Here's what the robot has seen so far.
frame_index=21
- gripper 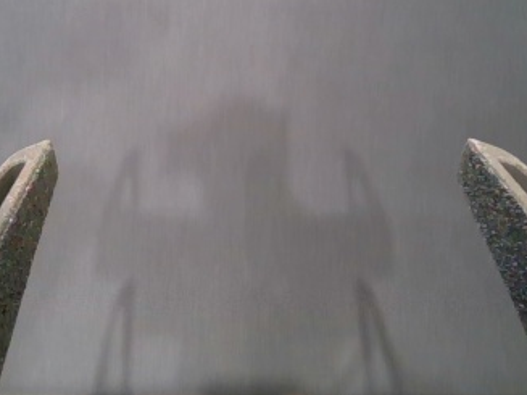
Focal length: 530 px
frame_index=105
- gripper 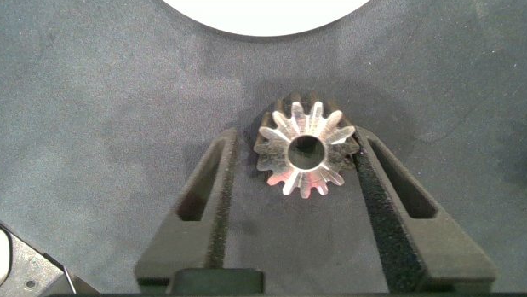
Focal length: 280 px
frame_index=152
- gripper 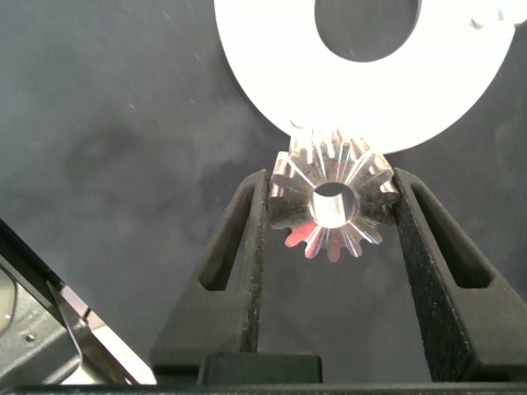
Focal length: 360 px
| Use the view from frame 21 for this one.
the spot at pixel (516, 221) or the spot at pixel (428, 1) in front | The spot at pixel (516, 221). |
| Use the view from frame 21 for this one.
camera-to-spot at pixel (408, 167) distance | 26.1 centimeters. |
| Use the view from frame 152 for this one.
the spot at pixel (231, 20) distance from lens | 16.6 centimeters. |
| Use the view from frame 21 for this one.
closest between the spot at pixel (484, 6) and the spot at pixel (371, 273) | The spot at pixel (371, 273). |
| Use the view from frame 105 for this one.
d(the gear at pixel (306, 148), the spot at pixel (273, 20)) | 5.4 centimeters. |
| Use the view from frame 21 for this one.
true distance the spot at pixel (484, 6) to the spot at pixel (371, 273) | 16.6 centimeters. |
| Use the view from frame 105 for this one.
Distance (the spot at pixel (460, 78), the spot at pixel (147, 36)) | 14.0 centimeters. |
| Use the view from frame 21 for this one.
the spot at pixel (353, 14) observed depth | 28.4 centimeters. |
